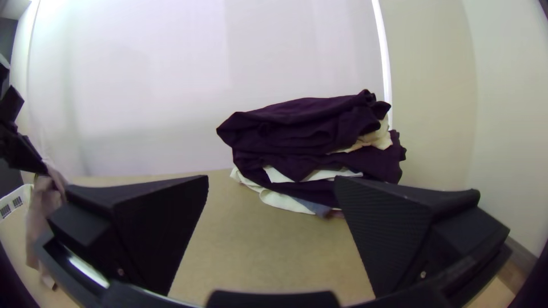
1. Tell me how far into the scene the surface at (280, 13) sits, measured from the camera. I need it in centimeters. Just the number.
56.2
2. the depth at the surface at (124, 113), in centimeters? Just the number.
57.8
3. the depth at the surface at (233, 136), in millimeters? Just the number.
389
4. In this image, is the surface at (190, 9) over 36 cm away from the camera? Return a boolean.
true
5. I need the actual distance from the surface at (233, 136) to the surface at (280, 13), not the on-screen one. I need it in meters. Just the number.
0.444
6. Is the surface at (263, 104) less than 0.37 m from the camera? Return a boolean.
false
